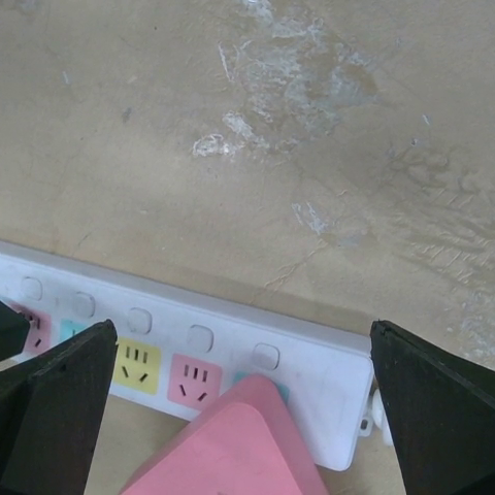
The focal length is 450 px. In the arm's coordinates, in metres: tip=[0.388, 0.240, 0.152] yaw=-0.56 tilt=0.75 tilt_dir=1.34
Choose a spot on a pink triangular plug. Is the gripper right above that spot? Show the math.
Pink triangular plug: pixel (236, 454)
Where the gripper would land: (308, 271)
Gap right in the picture ≈ -0.029 m
Gap up in the picture ≈ -0.095 m
Picture right, in the arm's axes = (cos(yaw), sin(yaw)) = (cos(-0.56), sin(-0.56)) = (0.847, -0.531)
Picture up, in the arm's axes = (-sin(yaw), cos(yaw)) = (0.531, 0.847)
Move = gap right · picture right + gap up · picture up = -0.029 · (0.847, -0.531) + (-0.095) · (0.531, 0.847) = (-0.075, -0.065) m
Target = tip + move = (0.388, 0.240) + (-0.075, -0.065) = (0.313, 0.175) m
Length of the move = √((-0.075)² + (-0.065)²) = 0.099 m
Lined up (within 0.02 m)? 0.099 ≥ 0.02, so no
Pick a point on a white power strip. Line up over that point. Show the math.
White power strip: pixel (200, 340)
Where the gripper would land: (308, 271)
Gap right in the picture ≈ -0.060 m
Gap up in the picture ≈ -0.041 m
Picture right, in the arm's axes = (cos(yaw), sin(yaw)) = (cos(-0.56), sin(-0.56)) = (0.847, -0.531)
Picture up, in the arm's axes = (-sin(yaw), cos(yaw)) = (0.531, 0.847)
Move = gap right · picture right + gap up · picture up = -0.060 · (0.847, -0.531) + (-0.041) · (0.531, 0.847) = (-0.073, -0.003) m
Target = tip + move = (0.388, 0.240) + (-0.073, -0.003) = (0.315, 0.237) m
Length of the move = √((-0.073)² + (-0.003)²) = 0.073 m
Lined up already (within 0.02 m)? 0.073 ≥ 0.02, so no
